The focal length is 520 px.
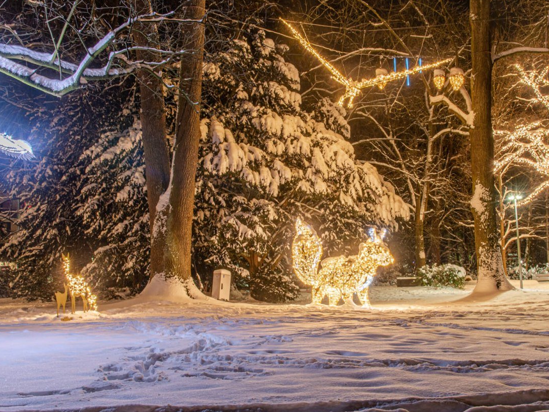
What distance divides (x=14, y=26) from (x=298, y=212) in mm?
10592

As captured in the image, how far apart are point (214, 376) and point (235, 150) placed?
12.4m

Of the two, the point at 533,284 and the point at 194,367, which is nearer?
the point at 194,367

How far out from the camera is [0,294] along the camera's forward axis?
2579 centimetres

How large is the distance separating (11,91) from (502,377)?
66.8 feet

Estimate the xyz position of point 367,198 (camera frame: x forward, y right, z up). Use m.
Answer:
(19.40, 3.49, 0.29)

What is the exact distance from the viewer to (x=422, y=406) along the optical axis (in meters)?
3.14

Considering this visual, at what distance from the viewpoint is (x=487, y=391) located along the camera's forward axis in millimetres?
3377

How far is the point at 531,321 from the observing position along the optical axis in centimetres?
790

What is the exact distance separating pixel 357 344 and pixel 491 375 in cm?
191

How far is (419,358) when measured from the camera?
183 inches

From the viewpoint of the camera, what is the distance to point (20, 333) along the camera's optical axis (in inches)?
314

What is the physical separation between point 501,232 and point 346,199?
42.5ft

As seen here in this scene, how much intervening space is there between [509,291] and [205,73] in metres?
11.1

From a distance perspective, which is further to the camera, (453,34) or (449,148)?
(449,148)

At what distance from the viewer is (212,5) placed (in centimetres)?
1618

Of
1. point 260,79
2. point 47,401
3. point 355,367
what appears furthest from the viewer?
point 260,79

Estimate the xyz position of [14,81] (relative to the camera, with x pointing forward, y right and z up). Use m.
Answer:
(19.85, -9.45, 4.55)

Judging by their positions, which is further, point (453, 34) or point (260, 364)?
point (453, 34)

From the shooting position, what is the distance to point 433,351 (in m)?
5.06

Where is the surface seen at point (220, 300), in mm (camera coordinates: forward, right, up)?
(14507, -1475, -2603)

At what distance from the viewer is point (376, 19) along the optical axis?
21.4 metres

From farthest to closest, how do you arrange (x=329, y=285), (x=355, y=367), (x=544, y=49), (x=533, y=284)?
(x=533, y=284), (x=544, y=49), (x=329, y=285), (x=355, y=367)
